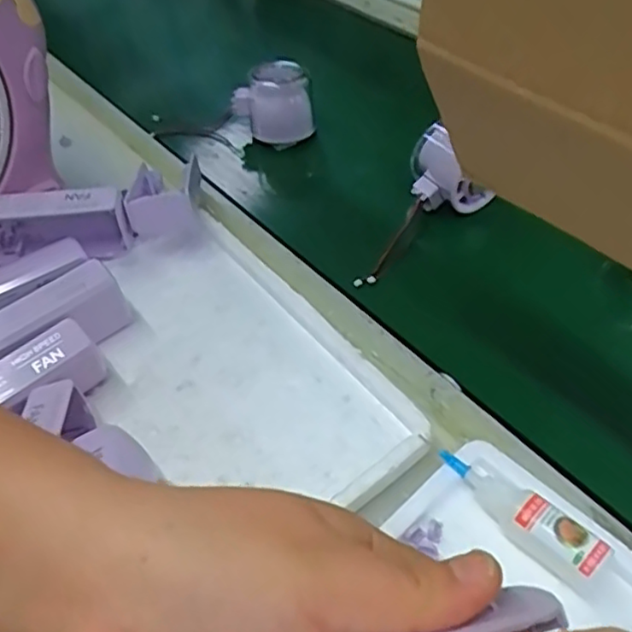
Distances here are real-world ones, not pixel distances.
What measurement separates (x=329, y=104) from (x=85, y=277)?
110.0cm

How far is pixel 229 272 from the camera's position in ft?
1.438

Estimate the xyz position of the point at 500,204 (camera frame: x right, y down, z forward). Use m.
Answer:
(0.148, -0.089, 0.517)

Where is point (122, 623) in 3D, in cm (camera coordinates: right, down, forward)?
(-5.1, 8.1, 17.0)

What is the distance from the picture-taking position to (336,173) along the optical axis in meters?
1.565

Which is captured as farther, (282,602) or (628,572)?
(628,572)

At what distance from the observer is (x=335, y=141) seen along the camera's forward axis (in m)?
1.488

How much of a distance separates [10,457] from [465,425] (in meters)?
0.254

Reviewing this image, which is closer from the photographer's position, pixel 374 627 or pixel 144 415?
pixel 374 627

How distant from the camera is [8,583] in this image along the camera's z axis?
7.16 inches

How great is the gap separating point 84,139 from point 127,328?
0.813ft

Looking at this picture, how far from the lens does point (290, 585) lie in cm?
16.5

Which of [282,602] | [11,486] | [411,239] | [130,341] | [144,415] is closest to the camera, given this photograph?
[282,602]

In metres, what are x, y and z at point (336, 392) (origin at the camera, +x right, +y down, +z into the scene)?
(0.012, 0.045, 0.378)

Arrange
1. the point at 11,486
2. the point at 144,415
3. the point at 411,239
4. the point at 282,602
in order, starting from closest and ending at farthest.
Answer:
the point at 282,602 < the point at 11,486 < the point at 144,415 < the point at 411,239

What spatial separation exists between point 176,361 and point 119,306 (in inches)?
2.08

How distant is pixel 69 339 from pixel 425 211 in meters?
0.285

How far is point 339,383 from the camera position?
0.381 metres

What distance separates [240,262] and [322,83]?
3.266 ft

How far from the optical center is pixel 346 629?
169mm

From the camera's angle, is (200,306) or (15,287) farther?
(200,306)

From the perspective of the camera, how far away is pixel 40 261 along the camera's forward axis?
1.324 ft

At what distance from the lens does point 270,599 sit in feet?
0.536
